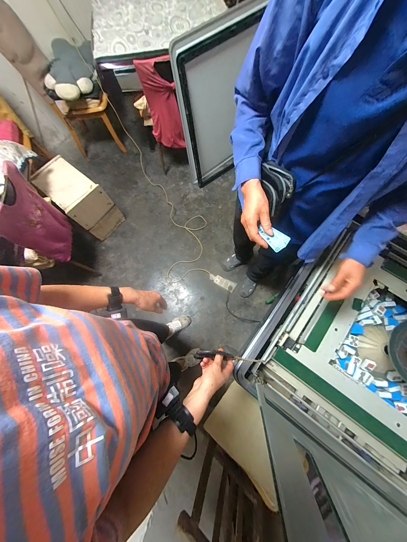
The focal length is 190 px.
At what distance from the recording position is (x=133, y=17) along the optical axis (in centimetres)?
118.7

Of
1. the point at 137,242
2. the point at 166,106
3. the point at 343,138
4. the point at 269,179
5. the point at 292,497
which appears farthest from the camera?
the point at 137,242

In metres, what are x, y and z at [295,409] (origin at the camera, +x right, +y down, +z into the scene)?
(0.318, 0.481, 0.650)

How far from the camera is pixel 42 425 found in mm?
185

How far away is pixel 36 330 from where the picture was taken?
9.62 inches

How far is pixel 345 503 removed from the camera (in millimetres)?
363

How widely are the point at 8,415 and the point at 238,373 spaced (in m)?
0.653

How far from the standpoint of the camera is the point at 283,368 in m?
0.733

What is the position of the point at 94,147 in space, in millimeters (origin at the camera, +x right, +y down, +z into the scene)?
(-1068, -1210, 1838)

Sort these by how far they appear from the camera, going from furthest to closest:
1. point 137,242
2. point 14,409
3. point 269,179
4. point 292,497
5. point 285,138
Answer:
point 137,242
point 292,497
point 269,179
point 285,138
point 14,409

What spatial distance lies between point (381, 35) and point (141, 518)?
83.7 cm

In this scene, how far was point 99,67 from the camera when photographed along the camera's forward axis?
1.096 m

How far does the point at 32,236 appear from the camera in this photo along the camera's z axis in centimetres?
95.4

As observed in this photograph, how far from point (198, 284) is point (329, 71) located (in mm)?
1315

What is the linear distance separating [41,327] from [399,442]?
109.0cm

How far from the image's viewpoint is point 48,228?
1021mm

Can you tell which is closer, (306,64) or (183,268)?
(306,64)

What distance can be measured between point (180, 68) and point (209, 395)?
1500 millimetres

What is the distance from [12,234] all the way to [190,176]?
1.355m

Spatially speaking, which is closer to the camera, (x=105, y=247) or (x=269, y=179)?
(x=269, y=179)

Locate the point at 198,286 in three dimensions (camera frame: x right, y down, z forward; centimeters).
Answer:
(-4.4, 12.7, 151.9)

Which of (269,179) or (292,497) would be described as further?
(292,497)

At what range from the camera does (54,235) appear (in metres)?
1.065
